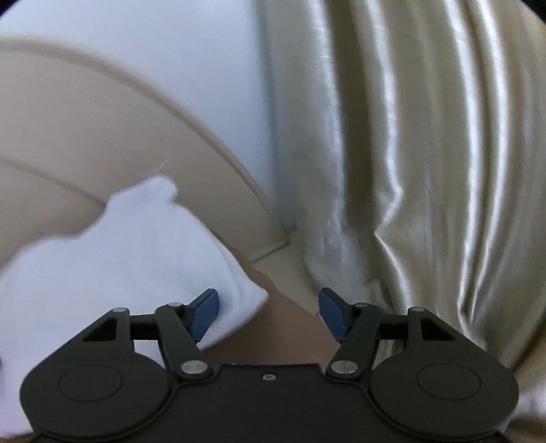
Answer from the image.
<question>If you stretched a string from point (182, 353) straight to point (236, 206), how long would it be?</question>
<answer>Roughly 511 mm.</answer>
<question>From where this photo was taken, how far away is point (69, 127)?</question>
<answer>Its depth is about 288 mm.</answer>
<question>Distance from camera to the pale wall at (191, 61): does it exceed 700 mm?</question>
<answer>No</answer>
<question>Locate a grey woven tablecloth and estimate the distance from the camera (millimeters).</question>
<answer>The camera can't see the grey woven tablecloth from here.</answer>
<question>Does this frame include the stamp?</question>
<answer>No</answer>
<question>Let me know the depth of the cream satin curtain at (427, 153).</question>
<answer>Approximately 289 mm.</answer>
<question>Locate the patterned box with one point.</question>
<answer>No patterned box in view, so I can't say.</answer>
